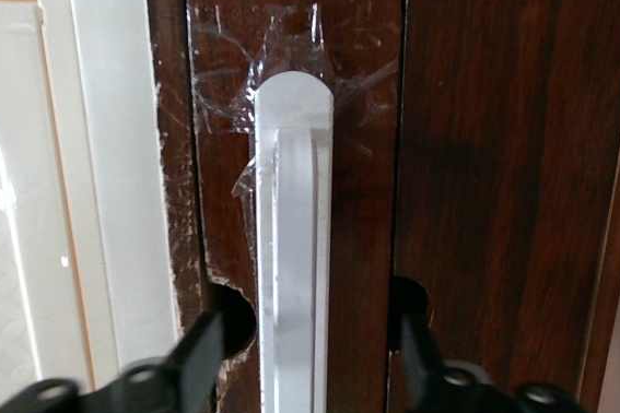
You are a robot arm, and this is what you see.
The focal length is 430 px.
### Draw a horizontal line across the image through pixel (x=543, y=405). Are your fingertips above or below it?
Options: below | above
above

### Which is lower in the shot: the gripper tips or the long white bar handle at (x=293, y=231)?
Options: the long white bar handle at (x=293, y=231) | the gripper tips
the gripper tips

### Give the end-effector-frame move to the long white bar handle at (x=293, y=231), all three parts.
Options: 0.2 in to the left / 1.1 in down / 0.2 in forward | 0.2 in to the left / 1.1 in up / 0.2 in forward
0.2 in to the left / 1.1 in up / 0.2 in forward

